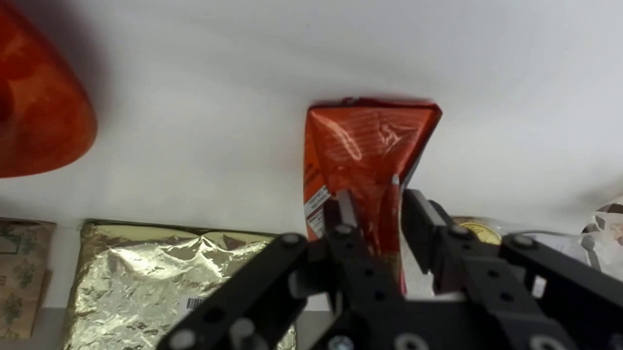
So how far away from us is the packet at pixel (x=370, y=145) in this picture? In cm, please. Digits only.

17.6

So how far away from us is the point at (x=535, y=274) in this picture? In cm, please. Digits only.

11.4

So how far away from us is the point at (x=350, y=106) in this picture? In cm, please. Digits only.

18.2

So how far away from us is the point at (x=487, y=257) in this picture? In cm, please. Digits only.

10.8

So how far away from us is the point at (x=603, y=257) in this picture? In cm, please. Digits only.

33.2

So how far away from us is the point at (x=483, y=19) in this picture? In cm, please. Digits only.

13.9

